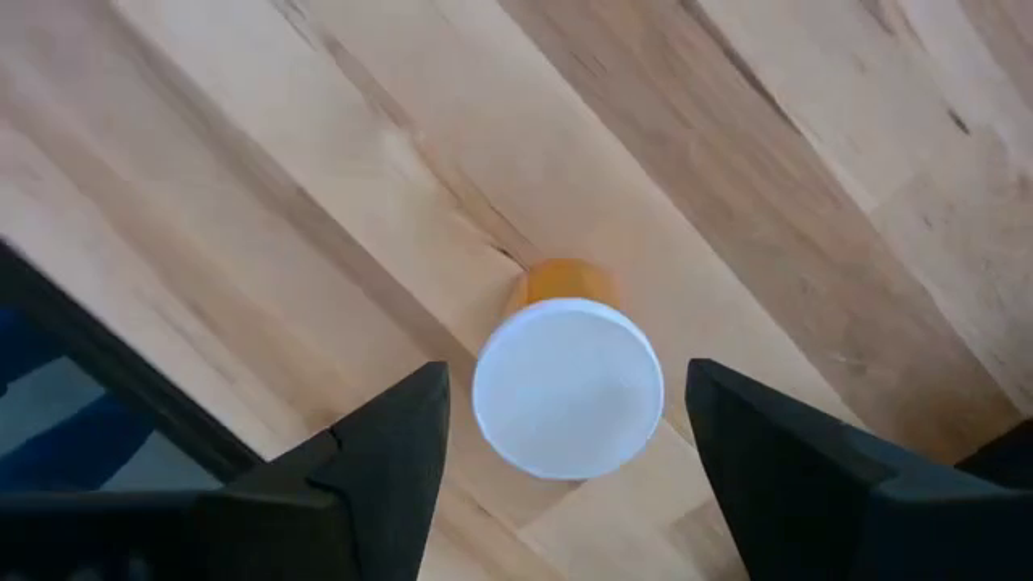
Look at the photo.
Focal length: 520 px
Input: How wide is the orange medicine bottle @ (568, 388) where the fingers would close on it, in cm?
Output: Approx. 4.5 centimetres.
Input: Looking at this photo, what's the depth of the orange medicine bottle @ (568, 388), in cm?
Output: Approx. 12.1 centimetres.
